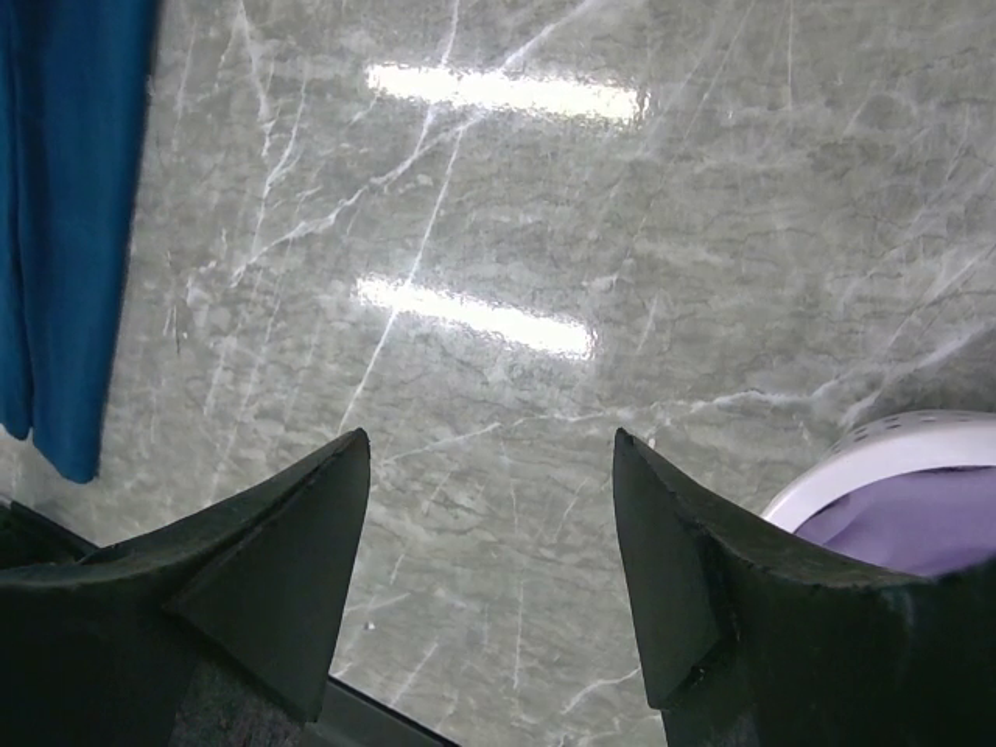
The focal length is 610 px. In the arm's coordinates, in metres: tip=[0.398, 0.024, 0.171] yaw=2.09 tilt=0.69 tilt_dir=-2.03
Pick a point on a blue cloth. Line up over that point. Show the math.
Blue cloth: at (73, 55)
Where the gripper would land: (646, 313)
Error right in the image ≈ -0.369 m
Error up in the image ≈ 0.134 m
Image right, in the arm's axes = (cos(yaw), sin(yaw)) = (cos(2.09), sin(2.09)) = (-0.496, 0.868)
Image up, in the arm's axes = (-sin(yaw), cos(yaw)) = (-0.868, -0.496)
Move = error right × image right + error up × image up = -0.369 × (-0.496, 0.868) + 0.134 × (-0.868, -0.496) = (0.067, -0.387) m
Target = tip + move = (0.398, 0.024) + (0.067, -0.387) = (0.465, -0.363) m
Length of the move = √(0.067² + (-0.387)²) = 0.393 m
Lined up before the move (within 0.02 m)? 0.393 ≥ 0.02, so no
